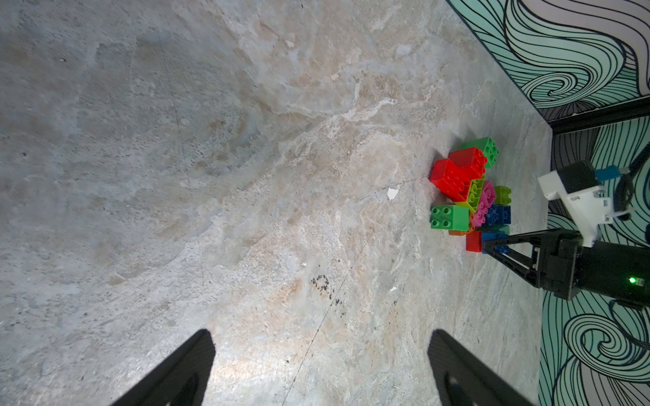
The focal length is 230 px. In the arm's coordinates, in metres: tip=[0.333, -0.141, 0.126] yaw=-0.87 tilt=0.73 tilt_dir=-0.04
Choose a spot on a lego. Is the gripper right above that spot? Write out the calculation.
Lego: pixel (450, 216)
Spot straight below the gripper: (250, 275)
Offset right in the image ≈ 0.261 m
Offset up in the image ≈ 0.048 m
Image right, in the arm's axes = (cos(yaw), sin(yaw)) = (cos(-0.87), sin(-0.87)) = (0.645, -0.764)
Image up, in the arm's axes = (-sin(yaw), cos(yaw)) = (0.764, 0.645)
Move = offset right * image right + offset up * image up = 0.261 * (0.645, -0.764) + 0.048 * (0.764, 0.645) = (0.205, -0.168) m
New position = tip + move = (0.333, -0.141) + (0.205, -0.168) = (0.538, -0.309) m
Distance to move = sqrt(0.205^2 + (-0.168)^2) = 0.265 m
Lined up (within 0.02 m)? 0.265 >= 0.02, so no
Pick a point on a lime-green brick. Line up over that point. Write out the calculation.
Lime-green brick: pixel (484, 142)
Spot straight below the gripper: (250, 275)
Offset right in the image ≈ 0.346 m
Offset up in the image ≈ 0.154 m
Image right, in the arm's axes = (cos(yaw), sin(yaw)) = (cos(-0.87), sin(-0.87)) = (0.645, -0.764)
Image up, in the arm's axes = (-sin(yaw), cos(yaw)) = (0.764, 0.645)
Move = offset right * image right + offset up * image up = 0.346 * (0.645, -0.764) + 0.154 * (0.764, 0.645) = (0.341, -0.165) m
New position = tip + move = (0.333, -0.141) + (0.341, -0.165) = (0.674, -0.306) m
Distance to move = sqrt(0.341^2 + (-0.165)^2) = 0.379 m
Lined up already (within 0.02 m)? 0.379 >= 0.02, so no
